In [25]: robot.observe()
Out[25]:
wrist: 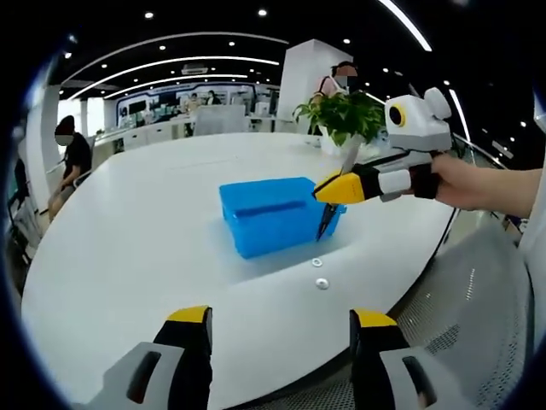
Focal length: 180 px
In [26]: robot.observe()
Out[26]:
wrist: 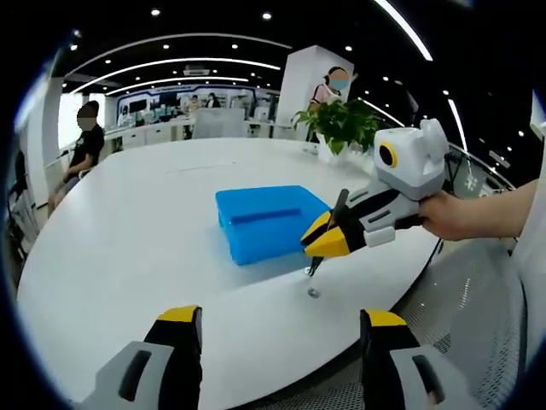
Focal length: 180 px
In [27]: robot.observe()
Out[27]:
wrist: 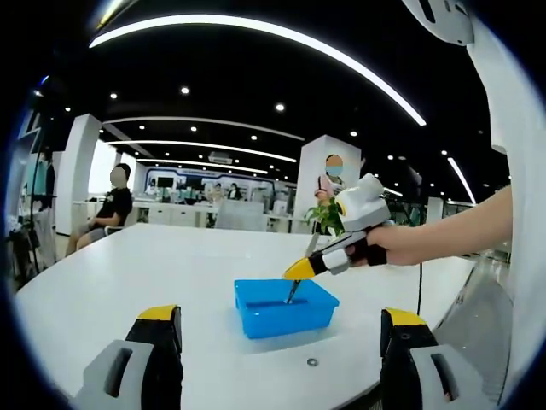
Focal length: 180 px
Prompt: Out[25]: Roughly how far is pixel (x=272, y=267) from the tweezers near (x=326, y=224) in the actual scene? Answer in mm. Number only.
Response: 86

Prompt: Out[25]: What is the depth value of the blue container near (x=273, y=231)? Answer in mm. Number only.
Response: 217

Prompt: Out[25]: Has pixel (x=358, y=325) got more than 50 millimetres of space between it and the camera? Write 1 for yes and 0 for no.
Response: 1

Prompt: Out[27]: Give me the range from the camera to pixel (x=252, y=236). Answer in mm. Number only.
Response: 1078

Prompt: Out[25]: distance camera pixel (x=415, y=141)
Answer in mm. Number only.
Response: 139

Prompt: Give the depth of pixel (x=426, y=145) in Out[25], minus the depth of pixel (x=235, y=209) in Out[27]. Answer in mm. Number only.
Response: -1680

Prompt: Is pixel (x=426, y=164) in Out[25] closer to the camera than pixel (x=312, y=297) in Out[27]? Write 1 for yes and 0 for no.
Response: 1

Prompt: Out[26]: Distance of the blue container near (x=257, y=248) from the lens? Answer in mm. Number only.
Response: 222

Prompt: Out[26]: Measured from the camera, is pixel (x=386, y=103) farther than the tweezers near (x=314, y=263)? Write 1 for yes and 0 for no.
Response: 1

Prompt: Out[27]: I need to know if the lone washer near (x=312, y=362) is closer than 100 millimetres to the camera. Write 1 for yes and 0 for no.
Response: 0

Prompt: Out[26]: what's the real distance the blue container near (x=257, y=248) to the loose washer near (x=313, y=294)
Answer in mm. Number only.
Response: 91

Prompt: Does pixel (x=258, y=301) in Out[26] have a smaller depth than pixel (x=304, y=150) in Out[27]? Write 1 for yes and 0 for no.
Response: 1

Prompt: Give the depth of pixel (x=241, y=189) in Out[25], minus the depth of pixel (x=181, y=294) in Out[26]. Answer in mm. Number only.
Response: 114

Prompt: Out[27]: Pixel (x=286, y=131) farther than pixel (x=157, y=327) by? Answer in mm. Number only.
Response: 3537

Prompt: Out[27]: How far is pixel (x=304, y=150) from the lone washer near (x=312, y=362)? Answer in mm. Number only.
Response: 4098

